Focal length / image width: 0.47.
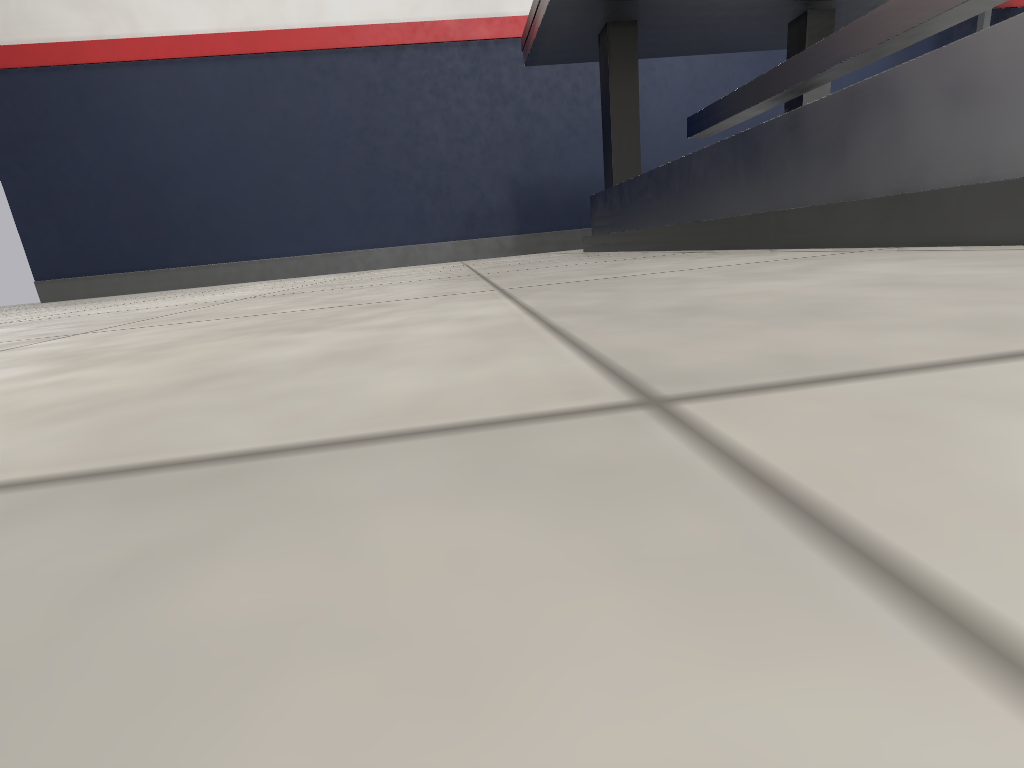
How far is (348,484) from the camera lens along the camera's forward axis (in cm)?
11.4

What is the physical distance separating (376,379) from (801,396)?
0.519 feet

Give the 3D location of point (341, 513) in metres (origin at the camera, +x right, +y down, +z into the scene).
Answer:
(-0.035, 0.026, 0.101)

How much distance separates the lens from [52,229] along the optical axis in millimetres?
2931

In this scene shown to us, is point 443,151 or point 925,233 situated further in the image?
point 443,151

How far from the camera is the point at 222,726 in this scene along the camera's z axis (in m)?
0.056

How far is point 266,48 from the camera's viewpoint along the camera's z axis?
111.06 inches

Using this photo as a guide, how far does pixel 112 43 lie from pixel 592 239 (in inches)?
113.89

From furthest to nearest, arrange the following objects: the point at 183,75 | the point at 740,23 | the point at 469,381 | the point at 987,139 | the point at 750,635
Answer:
the point at 183,75 → the point at 740,23 → the point at 987,139 → the point at 469,381 → the point at 750,635

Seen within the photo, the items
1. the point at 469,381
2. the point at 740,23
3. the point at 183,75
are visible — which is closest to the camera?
the point at 469,381

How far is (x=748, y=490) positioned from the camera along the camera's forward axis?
95 millimetres

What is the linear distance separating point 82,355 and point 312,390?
0.314m

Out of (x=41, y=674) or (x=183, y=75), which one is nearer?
(x=41, y=674)

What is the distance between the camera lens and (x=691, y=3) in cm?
180.3

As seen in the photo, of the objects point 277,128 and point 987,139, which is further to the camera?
point 277,128

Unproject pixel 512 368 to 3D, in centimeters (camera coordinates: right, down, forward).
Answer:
(0.0, -0.7, 21.0)

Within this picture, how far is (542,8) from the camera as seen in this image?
1786mm

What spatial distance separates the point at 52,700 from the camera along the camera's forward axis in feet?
0.203

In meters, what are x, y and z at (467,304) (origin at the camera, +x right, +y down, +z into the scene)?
(-0.044, -0.078, 0.488)

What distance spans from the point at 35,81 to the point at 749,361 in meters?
4.082

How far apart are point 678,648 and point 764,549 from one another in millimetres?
26

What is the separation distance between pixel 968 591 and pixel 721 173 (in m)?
1.336

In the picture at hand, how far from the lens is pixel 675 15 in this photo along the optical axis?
6.201ft
